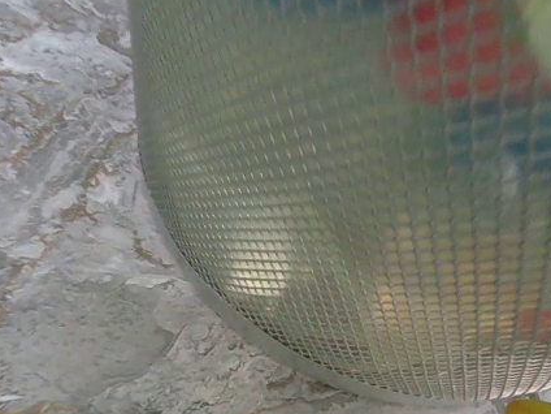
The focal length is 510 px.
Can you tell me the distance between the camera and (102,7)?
23.8 cm

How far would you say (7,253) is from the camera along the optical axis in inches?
6.62

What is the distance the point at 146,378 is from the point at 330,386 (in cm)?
6.2

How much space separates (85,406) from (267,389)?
58 millimetres

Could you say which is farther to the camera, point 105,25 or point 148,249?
point 105,25

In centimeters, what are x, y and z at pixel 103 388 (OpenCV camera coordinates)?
(-5.4, 5.7, 15.4)

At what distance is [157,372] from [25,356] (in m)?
0.04

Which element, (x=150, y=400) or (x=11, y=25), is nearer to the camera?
(x=150, y=400)

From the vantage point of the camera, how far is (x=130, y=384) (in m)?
0.16

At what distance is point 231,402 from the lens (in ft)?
0.53

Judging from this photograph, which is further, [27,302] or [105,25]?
[105,25]

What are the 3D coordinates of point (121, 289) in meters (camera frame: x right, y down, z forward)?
(-0.053, 0.029, 0.172)

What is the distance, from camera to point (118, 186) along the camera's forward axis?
0.630 ft

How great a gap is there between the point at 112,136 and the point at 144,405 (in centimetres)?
10.6

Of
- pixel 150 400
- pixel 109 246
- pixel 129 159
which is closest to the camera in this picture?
pixel 150 400

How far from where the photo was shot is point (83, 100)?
20.9cm

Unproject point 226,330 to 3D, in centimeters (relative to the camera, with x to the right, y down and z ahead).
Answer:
(-1.7, 4.3, 17.4)

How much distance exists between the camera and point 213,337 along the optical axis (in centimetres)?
17.1

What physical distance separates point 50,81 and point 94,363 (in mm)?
121

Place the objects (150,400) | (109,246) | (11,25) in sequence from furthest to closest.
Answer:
(11,25), (109,246), (150,400)

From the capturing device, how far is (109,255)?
0.580ft

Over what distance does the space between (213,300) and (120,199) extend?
0.179 ft

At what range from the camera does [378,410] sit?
172 mm
